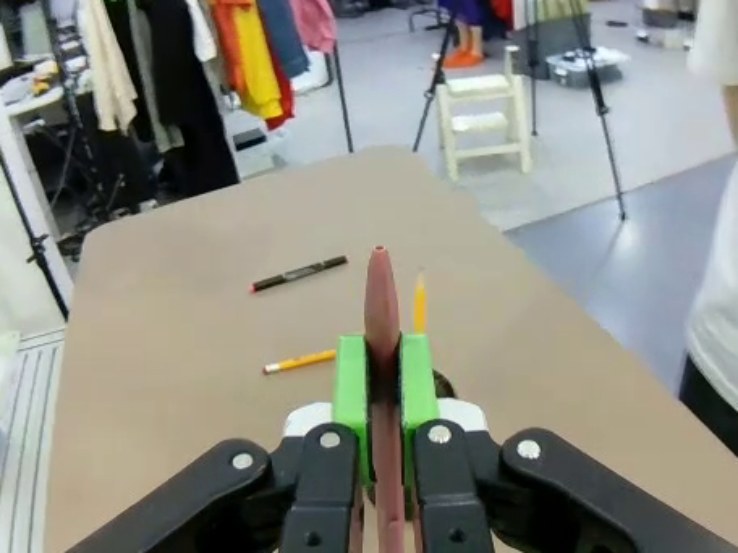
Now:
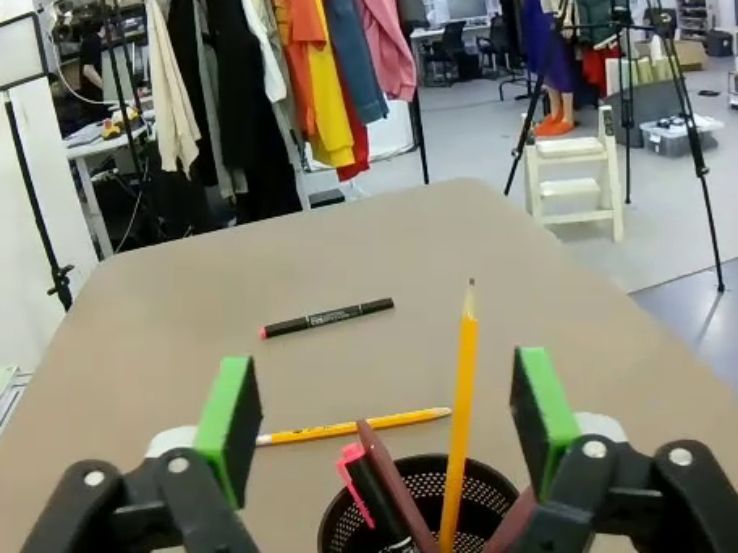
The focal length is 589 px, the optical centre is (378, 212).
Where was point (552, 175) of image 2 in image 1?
[463, 111]
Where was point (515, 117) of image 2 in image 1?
[426, 50]
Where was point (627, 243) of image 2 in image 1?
[534, 173]
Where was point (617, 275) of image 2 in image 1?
[525, 204]
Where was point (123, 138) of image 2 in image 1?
[53, 94]
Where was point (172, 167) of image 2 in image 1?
[111, 126]
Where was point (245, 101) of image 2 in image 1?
[180, 65]
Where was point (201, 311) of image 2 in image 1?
[193, 274]
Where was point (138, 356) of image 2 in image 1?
[151, 316]
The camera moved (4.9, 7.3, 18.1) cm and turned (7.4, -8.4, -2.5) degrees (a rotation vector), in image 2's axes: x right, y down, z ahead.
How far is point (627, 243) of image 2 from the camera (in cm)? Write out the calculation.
In image 1: (534, 173)
Lens distortion: too large to triangulate
Estimated depth ≈ 256.7 cm
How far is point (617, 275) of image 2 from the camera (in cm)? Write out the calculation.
In image 1: (525, 204)
Lens distortion: too large to triangulate
Estimated depth ≈ 233.5 cm
